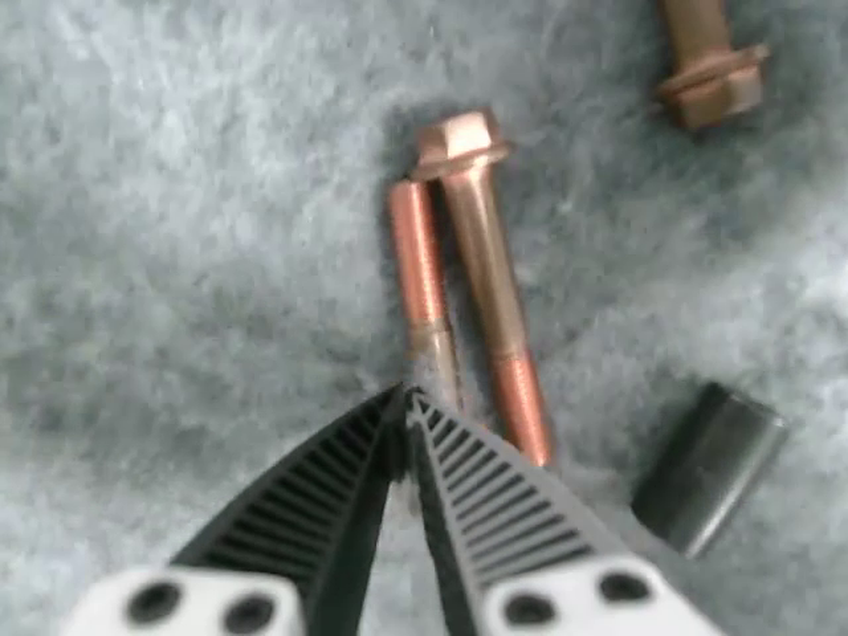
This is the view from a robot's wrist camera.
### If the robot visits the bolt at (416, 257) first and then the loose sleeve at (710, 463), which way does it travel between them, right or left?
Right

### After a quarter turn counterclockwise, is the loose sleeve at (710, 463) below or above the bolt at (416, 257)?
Above

